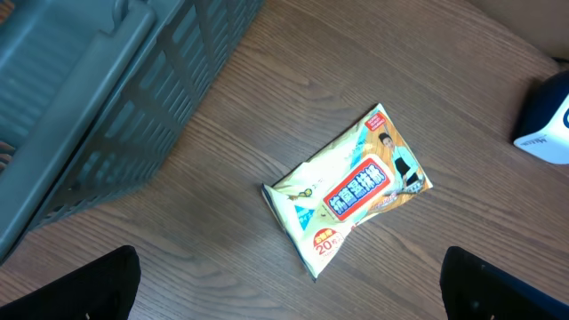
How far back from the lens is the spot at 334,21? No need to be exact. About 42 centimeters.
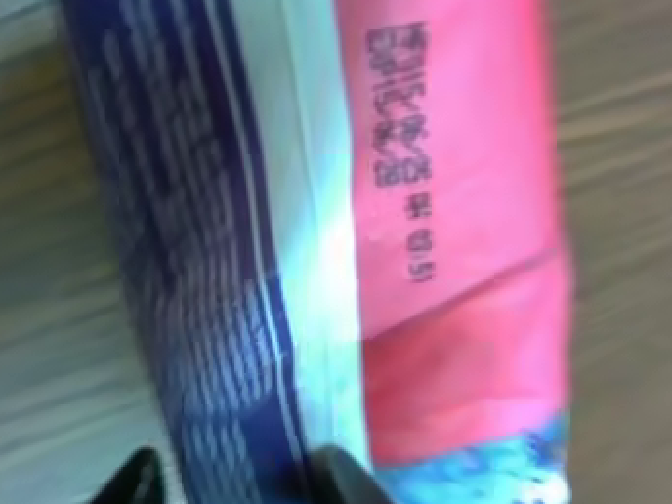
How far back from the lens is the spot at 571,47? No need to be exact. About 24 centimeters.
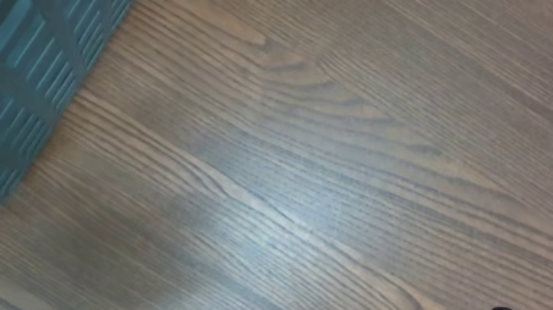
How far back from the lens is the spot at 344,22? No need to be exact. About 43 centimeters.
